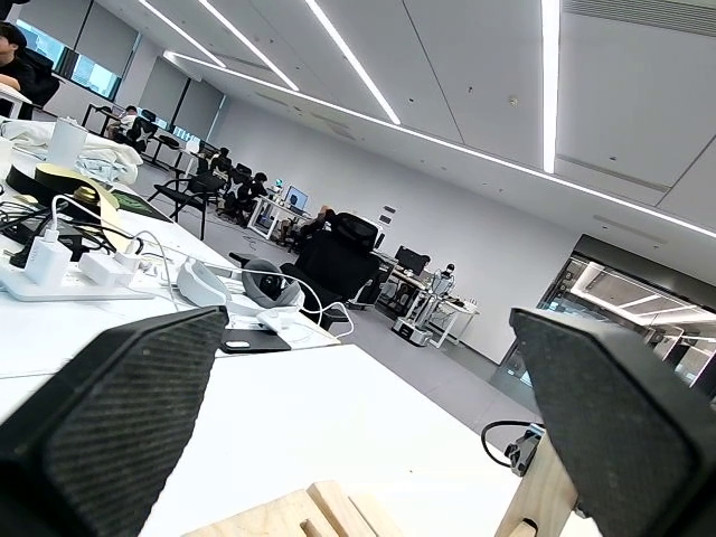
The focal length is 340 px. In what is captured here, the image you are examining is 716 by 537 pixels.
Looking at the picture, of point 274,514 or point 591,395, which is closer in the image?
point 591,395

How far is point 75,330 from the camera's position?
17.88 inches

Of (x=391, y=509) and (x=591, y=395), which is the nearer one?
(x=591, y=395)

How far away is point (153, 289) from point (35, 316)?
211 millimetres

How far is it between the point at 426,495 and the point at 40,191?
1.032 meters

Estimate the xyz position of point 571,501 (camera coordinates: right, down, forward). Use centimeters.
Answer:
(16.6, 16.7, 27.2)

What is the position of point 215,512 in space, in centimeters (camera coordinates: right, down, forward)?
(-13.9, 20.3, 31.4)

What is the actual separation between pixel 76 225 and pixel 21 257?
254mm

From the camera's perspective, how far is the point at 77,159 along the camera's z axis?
1110 mm

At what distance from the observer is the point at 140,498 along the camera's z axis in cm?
6.1

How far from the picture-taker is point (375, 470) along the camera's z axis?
0.483 meters

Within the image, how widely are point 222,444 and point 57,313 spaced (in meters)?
0.306

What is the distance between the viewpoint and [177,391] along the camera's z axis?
0.232ft

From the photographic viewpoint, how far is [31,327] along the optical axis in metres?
0.418

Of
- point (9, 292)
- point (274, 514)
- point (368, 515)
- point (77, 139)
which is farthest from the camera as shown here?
point (77, 139)

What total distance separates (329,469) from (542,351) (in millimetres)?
430

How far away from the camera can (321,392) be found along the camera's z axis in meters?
0.613

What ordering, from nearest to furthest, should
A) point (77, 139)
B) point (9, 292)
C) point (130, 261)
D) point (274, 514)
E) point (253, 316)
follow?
point (274, 514), point (9, 292), point (130, 261), point (253, 316), point (77, 139)

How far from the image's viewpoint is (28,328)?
41.3cm

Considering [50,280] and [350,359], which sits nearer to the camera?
[50,280]

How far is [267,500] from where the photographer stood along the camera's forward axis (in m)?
0.354

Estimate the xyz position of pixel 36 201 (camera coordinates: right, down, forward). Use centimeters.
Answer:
(-74.5, -20.9, 76.2)

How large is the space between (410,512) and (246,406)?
0.850ft
